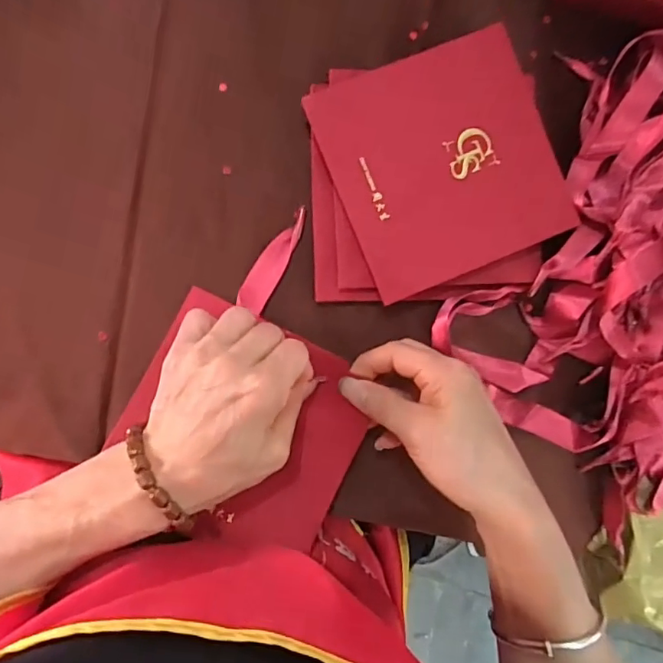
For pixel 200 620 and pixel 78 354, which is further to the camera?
pixel 78 354

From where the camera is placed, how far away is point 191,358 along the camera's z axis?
26.5 cm

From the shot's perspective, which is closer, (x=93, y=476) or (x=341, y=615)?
(x=341, y=615)

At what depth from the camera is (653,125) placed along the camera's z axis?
34.4 centimetres

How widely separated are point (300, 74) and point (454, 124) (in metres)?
0.10

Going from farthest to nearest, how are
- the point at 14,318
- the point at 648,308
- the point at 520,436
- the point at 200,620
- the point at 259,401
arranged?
the point at 520,436 > the point at 648,308 > the point at 14,318 > the point at 259,401 > the point at 200,620

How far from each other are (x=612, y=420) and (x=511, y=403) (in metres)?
0.07

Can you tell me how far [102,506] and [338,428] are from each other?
14.0cm

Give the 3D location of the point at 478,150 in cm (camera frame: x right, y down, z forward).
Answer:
(9.4, -11.6, 33.1)

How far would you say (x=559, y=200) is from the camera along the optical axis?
1.088 ft

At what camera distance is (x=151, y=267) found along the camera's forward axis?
331mm

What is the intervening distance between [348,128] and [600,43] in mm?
201

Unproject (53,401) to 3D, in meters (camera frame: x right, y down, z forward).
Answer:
(-0.172, 0.043, 0.321)

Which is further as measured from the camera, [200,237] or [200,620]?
[200,237]

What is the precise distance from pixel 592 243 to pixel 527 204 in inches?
2.08

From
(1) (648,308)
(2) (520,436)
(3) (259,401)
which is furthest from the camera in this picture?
(2) (520,436)

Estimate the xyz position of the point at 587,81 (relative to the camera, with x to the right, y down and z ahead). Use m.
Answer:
(0.182, -0.177, 0.368)

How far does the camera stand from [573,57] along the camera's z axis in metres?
0.37

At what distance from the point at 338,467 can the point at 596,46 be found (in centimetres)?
34.5

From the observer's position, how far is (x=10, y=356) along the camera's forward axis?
12.52 inches

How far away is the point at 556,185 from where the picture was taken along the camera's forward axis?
0.33 metres

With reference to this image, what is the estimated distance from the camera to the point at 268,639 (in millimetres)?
189

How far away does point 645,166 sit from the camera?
339mm
